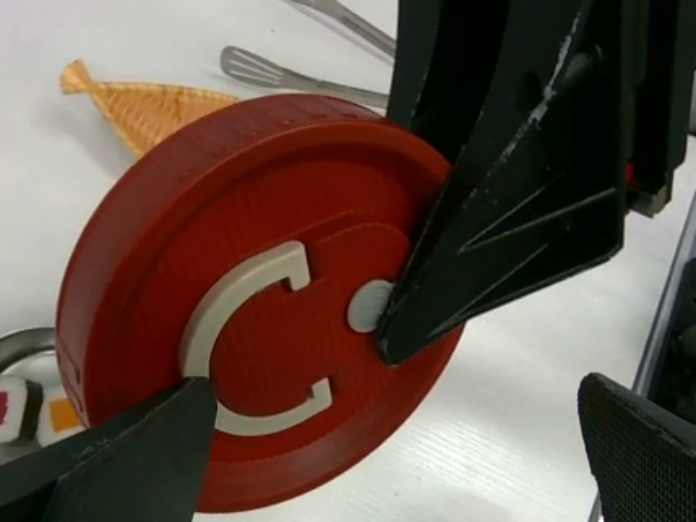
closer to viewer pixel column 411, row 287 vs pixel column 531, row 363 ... Pixel column 411, row 287
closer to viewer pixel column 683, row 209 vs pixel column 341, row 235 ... Pixel column 341, row 235
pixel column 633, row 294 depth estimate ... 592 millimetres
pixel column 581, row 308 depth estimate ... 574 millimetres
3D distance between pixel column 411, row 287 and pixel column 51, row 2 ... 541 millimetres
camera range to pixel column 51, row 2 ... 575 millimetres
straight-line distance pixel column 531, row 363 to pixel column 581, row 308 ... 80 millimetres
